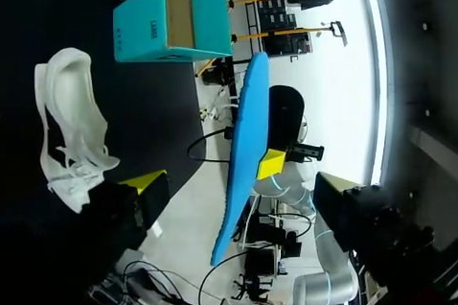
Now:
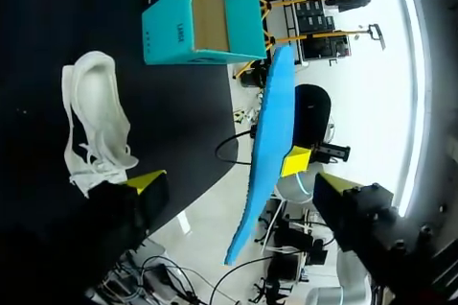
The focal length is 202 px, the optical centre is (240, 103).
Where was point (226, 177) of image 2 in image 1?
[195, 176]
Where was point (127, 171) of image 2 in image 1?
[105, 173]
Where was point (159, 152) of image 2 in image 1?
[132, 153]
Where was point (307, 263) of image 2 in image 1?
[282, 256]
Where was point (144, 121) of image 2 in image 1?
[116, 121]
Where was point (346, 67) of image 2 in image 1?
[307, 63]
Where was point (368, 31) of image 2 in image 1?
[330, 28]
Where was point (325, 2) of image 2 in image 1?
[287, 0]
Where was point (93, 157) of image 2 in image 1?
[71, 160]
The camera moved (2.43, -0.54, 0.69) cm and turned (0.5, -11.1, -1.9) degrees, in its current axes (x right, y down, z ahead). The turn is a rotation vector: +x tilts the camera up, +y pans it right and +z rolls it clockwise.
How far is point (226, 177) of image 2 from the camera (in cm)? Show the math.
Same point in image 1: (195, 176)
Lens distortion: too large to triangulate
Depth by eye ≈ 212.9 cm
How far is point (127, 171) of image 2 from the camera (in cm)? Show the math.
Same point in image 1: (105, 173)
Lens distortion: too large to triangulate
Depth by eye ≈ 37.1 cm
